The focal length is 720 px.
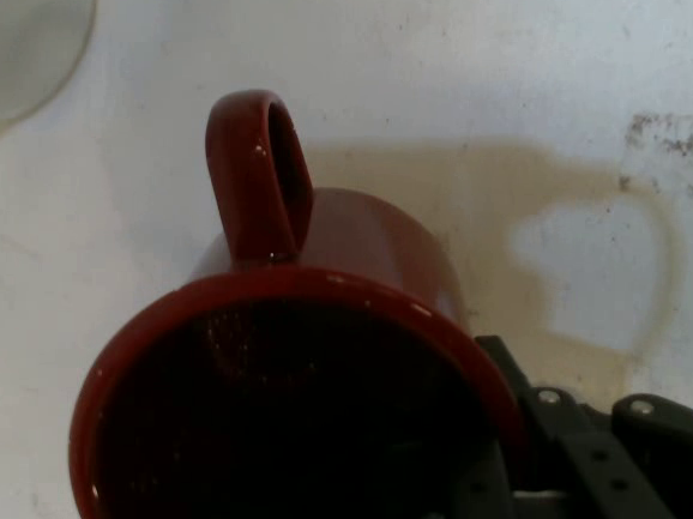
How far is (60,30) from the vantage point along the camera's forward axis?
24.0cm

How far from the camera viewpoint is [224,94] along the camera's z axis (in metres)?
0.251

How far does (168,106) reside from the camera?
0.256 metres

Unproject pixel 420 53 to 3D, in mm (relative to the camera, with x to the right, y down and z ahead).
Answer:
(24, -68, 238)

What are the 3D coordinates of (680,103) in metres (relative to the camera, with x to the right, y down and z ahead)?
(0.104, -0.049, 0.228)

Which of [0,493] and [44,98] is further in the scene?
[0,493]

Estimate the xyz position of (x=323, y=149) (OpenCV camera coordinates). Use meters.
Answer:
(-0.008, -0.038, 0.250)

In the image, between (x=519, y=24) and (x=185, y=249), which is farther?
(x=185, y=249)

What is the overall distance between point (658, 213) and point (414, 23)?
101 mm

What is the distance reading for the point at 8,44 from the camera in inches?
8.64

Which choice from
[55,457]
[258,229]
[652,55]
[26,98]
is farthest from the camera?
[55,457]

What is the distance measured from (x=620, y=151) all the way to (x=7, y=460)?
10.31 inches

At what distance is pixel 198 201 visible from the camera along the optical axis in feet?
0.857

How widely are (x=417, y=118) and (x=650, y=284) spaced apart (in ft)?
0.311

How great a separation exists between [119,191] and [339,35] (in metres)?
0.098

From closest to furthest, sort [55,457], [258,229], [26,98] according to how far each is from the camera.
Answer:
1. [258,229]
2. [26,98]
3. [55,457]

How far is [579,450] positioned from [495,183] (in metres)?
0.141

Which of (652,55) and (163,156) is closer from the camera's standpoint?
(652,55)

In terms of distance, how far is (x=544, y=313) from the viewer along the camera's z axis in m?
0.250

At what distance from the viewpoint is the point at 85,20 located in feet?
0.821

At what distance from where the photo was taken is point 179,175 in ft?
0.854

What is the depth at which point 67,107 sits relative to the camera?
26.2 centimetres
